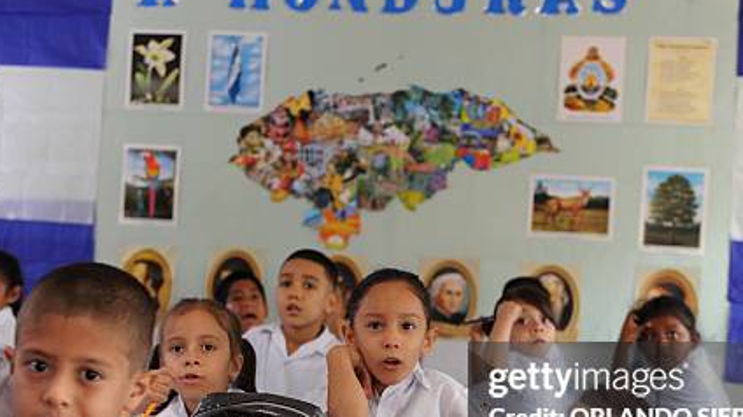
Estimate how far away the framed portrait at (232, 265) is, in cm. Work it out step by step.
Endpoints: (205, 285), (260, 266)
Real size ≈ 22.3 cm
Apparent size = √((260 − 205)² + (285 − 266)²) = 58 px
Focal length ≈ 1400 px
Depth = focal length × real size ÷ apparent size = 1400 × 22.3 ÷ 58 = 538.3 cm
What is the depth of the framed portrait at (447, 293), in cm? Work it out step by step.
Endpoints: (444, 259), (464, 336)
Real size ≈ 29.6 cm
Apparent size = √((464 − 444)² + (336 − 259)²) = 80 px
Depth = focal length × real size ÷ apparent size = 1400 × 29.6 ÷ 80 = 518.0 cm
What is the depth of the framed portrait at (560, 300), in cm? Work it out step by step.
Endpoints: (546, 264), (576, 340)
Real size ≈ 30.1 cm
Apparent size = √((576 − 546)² + (340 − 264)²) = 82 px
Depth = focal length × real size ÷ apparent size = 1400 × 30.1 ÷ 82 = 513.9 cm
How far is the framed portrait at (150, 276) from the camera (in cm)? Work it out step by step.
Endpoints: (127, 257), (169, 303)
Real size ≈ 24.4 cm
Apparent size = √((169 − 127)² + (303 − 257)²) = 62 px
Depth = focal length × real size ÷ apparent size = 1400 × 24.4 ÷ 62 = 551.0 cm
